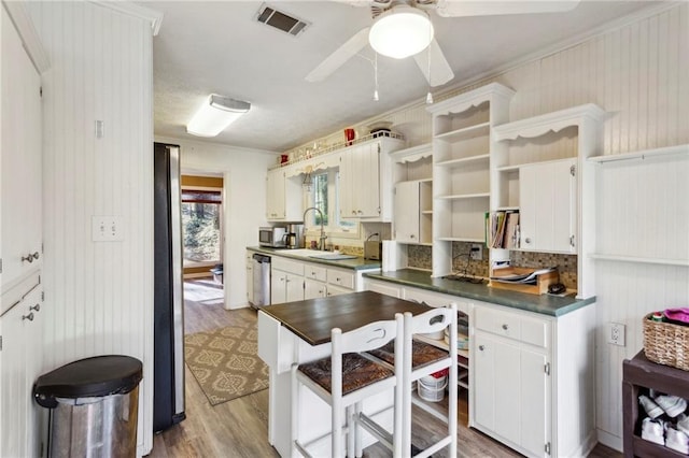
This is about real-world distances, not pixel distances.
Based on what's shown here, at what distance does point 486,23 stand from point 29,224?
256cm

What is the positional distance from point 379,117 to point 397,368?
2914 mm

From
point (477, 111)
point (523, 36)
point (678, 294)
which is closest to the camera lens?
point (678, 294)

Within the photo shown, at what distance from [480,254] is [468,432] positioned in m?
1.30

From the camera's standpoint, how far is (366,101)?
331 cm

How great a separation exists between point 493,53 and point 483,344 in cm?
199

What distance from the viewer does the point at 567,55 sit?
223 centimetres

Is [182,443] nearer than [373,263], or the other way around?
[182,443]

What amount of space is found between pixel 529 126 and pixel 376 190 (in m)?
1.49

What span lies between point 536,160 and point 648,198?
2.21ft

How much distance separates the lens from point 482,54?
2365 millimetres

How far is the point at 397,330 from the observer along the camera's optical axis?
1.45 metres

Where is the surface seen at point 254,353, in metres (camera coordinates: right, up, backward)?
(-0.93, -1.29, -3.46)

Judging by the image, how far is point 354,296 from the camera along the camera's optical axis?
217 cm

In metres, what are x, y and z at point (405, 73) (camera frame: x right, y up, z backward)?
(0.48, 1.24, -2.66)

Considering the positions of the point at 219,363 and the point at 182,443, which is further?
the point at 219,363

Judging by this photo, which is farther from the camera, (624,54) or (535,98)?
(535,98)

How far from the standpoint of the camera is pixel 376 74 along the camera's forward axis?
2506 mm

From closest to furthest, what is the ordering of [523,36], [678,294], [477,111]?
1. [678,294]
2. [523,36]
3. [477,111]

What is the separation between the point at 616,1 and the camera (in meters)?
1.81

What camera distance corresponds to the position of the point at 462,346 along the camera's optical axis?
234 cm

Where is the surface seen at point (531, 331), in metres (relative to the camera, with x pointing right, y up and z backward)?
(1.05, -0.58, -1.88)

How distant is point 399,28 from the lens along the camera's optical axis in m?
1.32
